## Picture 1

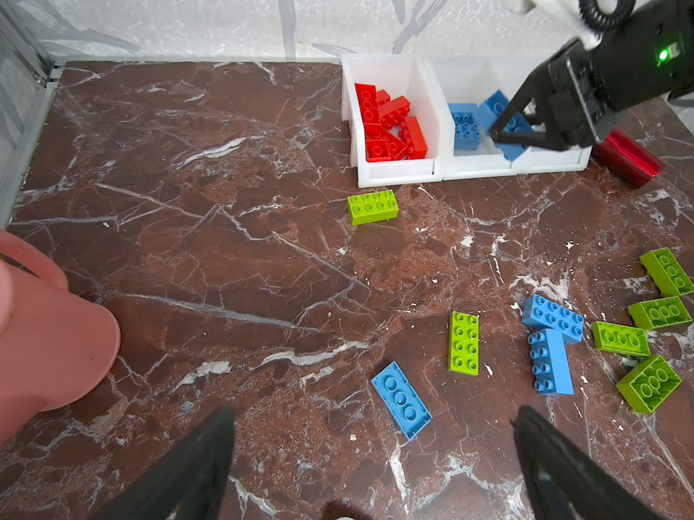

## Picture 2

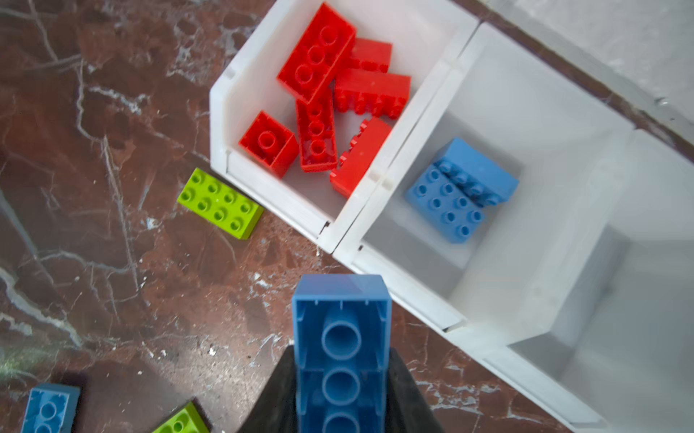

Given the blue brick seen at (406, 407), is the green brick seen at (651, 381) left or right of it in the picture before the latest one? Right.
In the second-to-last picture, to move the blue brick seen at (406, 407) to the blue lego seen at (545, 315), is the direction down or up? Up.
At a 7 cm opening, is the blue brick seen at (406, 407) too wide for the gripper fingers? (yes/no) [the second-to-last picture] No.
